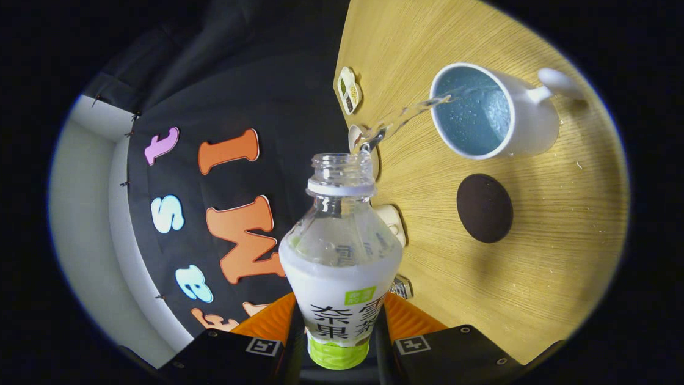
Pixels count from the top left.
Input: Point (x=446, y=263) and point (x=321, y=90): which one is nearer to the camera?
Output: point (x=446, y=263)
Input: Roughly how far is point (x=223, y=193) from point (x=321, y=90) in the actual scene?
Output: Straight line: 25.6 inches.
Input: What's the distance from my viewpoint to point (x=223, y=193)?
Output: Roughly 27.2 inches.
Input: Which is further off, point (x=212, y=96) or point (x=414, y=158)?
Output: Point (x=212, y=96) is deeper.
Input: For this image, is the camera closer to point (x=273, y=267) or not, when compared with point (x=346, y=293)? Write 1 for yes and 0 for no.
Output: 0
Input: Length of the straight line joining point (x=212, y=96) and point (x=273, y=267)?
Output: 38.4 inches or so.
